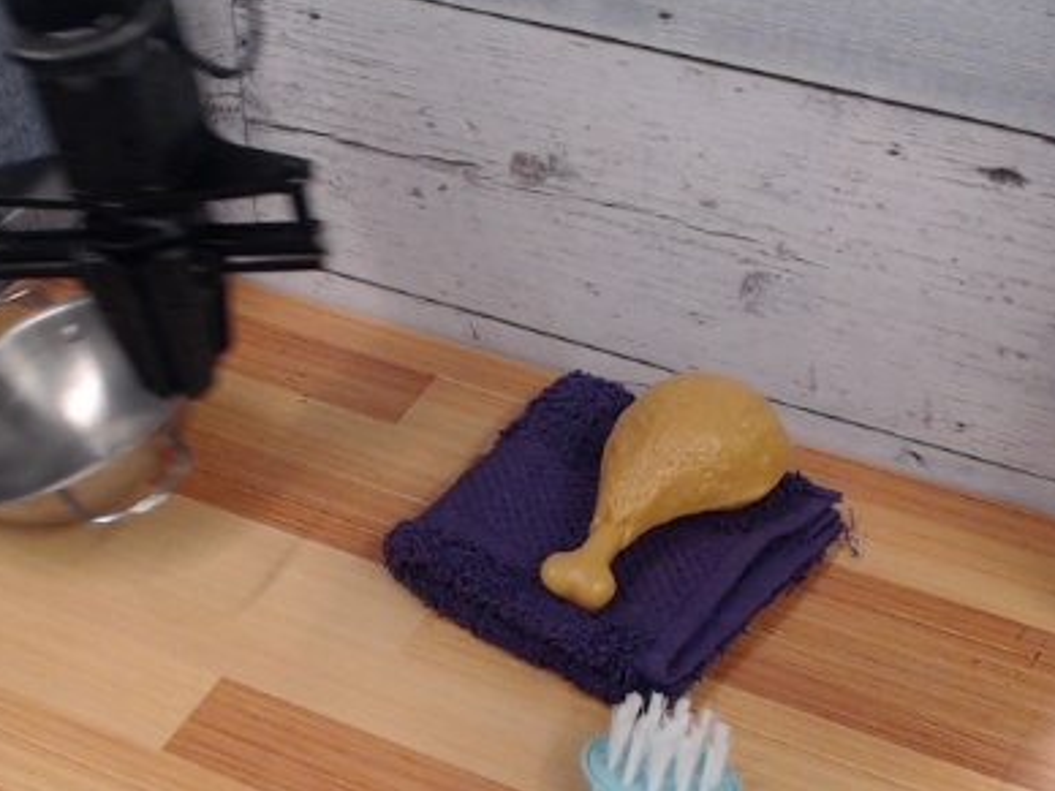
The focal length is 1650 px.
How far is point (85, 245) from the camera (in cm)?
45.8
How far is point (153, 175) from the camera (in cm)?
43.8
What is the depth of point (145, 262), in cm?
46.6
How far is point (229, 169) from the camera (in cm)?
44.9
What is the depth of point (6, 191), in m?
0.455
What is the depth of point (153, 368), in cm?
48.5
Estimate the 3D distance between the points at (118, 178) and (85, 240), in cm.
2.7
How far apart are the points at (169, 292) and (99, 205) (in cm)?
3.0
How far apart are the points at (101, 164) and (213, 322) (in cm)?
5.3
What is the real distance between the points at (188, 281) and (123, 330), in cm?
2.9
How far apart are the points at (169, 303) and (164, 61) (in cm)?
6.4
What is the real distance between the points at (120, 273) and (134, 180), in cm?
3.1
